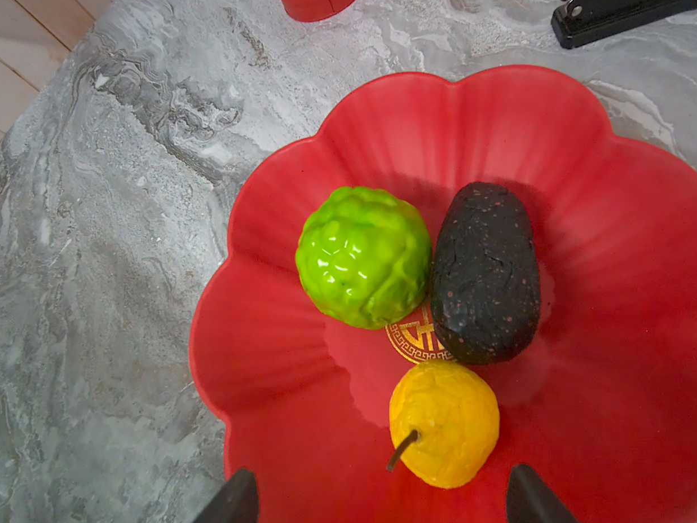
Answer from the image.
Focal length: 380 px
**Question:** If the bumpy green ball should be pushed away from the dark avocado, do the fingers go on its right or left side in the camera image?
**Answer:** Right.

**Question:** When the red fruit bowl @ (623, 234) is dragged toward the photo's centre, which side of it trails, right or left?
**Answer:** Right.

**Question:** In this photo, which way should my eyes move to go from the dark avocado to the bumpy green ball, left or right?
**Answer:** Left.

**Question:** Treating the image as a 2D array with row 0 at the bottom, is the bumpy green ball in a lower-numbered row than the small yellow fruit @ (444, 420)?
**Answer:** No.

